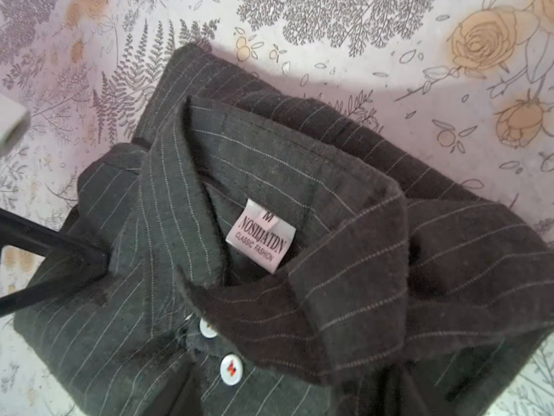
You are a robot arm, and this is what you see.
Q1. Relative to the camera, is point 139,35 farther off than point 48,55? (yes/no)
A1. No

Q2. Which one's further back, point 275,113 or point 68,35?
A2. Point 68,35

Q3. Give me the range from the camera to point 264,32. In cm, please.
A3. 21.3cm

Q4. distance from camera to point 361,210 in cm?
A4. 12.8cm

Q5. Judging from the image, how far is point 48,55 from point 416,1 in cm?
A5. 37.9cm

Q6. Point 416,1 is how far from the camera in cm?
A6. 16.1cm

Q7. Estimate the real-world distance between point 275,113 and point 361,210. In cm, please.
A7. 8.2cm

